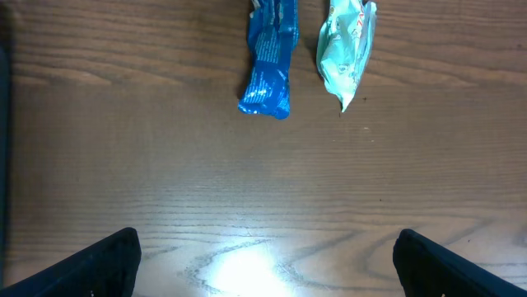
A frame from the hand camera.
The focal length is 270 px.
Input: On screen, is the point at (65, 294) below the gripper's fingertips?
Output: yes
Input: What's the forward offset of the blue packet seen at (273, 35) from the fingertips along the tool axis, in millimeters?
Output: 230 mm
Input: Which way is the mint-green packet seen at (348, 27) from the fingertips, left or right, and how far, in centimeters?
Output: 8.7 cm to the right
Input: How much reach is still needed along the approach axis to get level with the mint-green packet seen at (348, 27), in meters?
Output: 0.239 m
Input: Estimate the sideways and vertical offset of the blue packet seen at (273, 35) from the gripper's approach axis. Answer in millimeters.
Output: 8 mm to the right, 56 mm up
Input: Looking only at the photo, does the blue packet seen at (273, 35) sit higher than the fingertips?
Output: yes
